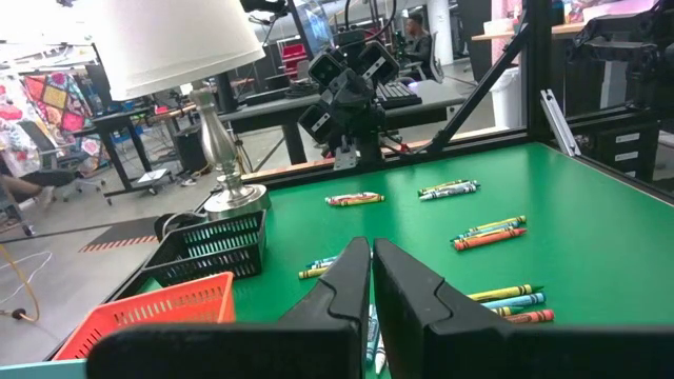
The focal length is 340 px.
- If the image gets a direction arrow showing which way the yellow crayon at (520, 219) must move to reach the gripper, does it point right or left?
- Left
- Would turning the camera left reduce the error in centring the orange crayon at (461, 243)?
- No
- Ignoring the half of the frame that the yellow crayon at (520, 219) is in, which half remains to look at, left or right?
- Left
